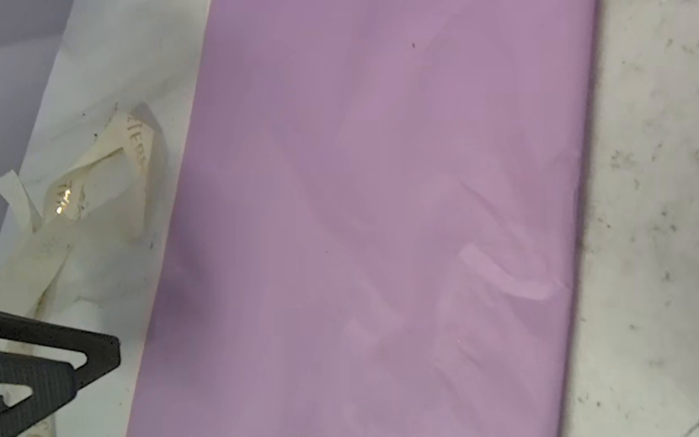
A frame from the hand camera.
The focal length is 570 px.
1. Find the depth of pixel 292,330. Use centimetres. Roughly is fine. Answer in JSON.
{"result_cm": 26}
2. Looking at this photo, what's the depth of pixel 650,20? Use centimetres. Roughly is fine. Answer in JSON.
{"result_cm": 15}
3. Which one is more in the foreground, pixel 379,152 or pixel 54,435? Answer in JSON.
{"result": "pixel 379,152"}
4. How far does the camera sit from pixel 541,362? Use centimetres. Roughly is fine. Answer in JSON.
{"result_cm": 16}
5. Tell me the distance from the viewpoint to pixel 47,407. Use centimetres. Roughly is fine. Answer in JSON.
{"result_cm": 28}
